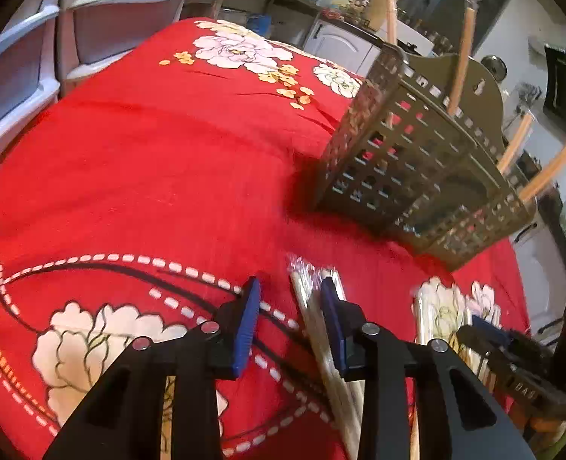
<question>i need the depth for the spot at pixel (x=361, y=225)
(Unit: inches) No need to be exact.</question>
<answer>7 in</answer>
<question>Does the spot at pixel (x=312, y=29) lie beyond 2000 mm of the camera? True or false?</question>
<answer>False</answer>
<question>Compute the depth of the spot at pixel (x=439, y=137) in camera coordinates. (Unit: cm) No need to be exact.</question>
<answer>10 cm</answer>
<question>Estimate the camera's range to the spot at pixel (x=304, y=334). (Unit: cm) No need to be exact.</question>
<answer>11 cm</answer>
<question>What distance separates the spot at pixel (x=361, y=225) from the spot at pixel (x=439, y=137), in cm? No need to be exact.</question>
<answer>9 cm</answer>
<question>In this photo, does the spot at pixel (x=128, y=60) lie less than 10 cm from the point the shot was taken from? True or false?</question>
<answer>False</answer>
